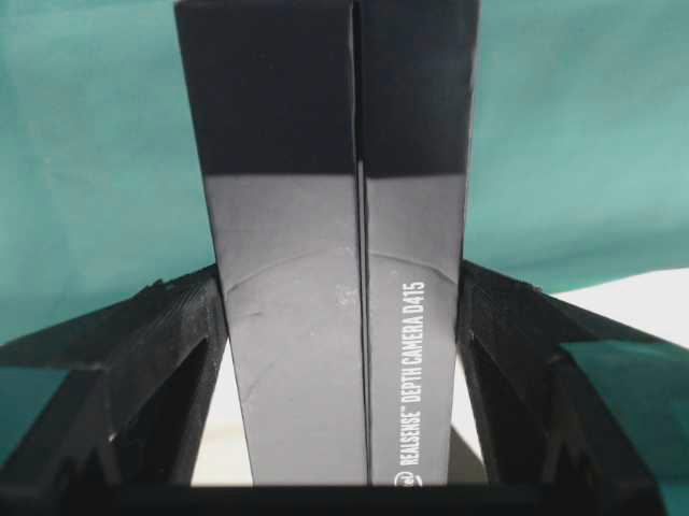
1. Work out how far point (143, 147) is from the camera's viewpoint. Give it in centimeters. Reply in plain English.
The distance from the camera to point (143, 147) is 43.2 centimeters.
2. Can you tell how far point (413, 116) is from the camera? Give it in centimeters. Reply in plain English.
Relative to the camera, point (413, 116) sits at a depth of 14.1 centimeters.
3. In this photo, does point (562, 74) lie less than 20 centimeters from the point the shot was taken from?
no
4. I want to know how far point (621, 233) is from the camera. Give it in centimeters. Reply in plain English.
The distance between the lens and point (621, 233) is 50.4 centimeters.
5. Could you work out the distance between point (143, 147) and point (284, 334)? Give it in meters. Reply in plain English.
The segment joining point (143, 147) and point (284, 334) has a length of 0.300 meters.
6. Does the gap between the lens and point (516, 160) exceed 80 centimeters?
no
